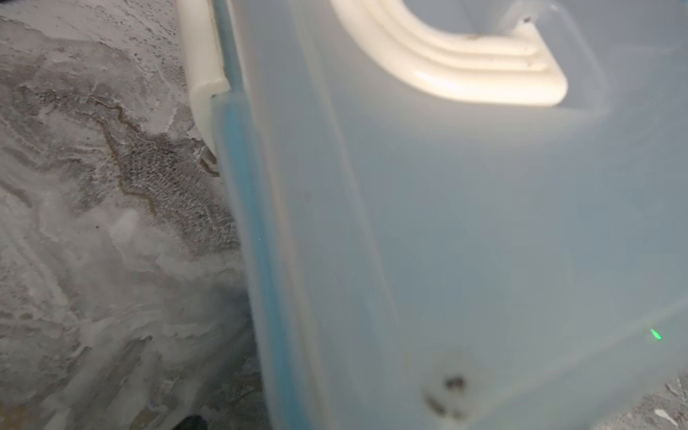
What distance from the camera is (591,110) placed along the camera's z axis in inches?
3.74

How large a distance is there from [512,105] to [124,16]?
225mm

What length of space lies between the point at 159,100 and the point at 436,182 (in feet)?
0.564

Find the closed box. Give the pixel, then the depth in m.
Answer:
(527, 228), 0.084 m

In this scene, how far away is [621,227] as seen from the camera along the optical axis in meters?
0.107

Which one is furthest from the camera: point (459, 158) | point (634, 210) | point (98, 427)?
point (98, 427)

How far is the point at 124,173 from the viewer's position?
18.0cm

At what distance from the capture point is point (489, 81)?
3.49 inches

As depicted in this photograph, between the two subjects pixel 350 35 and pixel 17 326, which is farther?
pixel 17 326

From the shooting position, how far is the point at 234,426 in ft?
0.496

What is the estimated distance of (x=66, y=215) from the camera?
170 millimetres

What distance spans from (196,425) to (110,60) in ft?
0.632

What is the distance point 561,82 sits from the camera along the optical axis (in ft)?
0.304

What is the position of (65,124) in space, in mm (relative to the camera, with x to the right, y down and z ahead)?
(-138, -43, 184)

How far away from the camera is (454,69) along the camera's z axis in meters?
0.090

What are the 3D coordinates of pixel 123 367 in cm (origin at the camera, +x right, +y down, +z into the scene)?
(-9.0, 5.8, 15.3)

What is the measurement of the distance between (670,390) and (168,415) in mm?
258

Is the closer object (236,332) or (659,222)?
(659,222)
